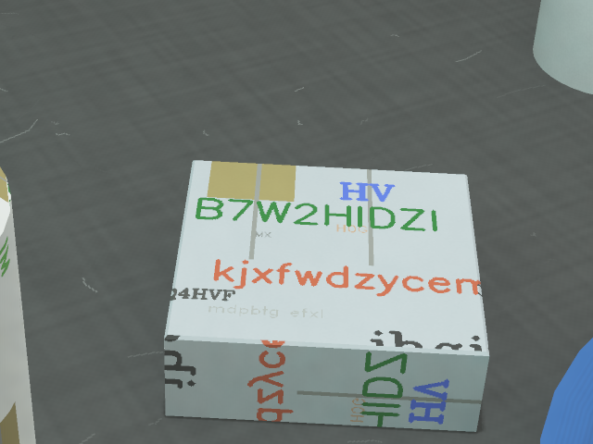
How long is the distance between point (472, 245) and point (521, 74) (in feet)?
0.49

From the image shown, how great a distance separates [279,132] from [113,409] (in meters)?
0.14

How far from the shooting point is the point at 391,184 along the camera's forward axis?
398 mm

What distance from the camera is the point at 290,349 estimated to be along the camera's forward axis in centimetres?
34.2

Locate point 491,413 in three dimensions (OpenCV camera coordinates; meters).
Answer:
(0.052, 0.051, 0.365)

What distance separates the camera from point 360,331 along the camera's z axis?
0.35 meters

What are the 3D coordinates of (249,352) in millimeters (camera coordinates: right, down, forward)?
(-12, 33, 343)

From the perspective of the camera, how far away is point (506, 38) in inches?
20.89

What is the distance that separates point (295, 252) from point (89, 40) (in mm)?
182

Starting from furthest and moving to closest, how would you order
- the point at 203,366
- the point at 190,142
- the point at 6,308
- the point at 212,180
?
the point at 190,142
the point at 212,180
the point at 203,366
the point at 6,308

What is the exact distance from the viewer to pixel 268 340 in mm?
342

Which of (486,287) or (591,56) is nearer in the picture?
(486,287)

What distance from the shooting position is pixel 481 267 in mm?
415

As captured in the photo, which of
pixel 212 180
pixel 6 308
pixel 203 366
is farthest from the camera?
pixel 212 180

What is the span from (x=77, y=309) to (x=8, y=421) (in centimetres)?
13.7

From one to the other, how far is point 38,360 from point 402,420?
101mm

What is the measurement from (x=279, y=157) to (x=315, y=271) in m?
0.10

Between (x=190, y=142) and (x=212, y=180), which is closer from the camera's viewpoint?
(x=212, y=180)

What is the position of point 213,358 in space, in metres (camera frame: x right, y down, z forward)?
(-0.021, 0.035, 0.345)

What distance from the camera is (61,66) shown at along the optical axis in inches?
19.64

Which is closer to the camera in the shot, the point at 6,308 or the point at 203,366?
the point at 6,308

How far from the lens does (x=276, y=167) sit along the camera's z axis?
0.40m

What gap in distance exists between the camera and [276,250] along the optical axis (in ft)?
1.22
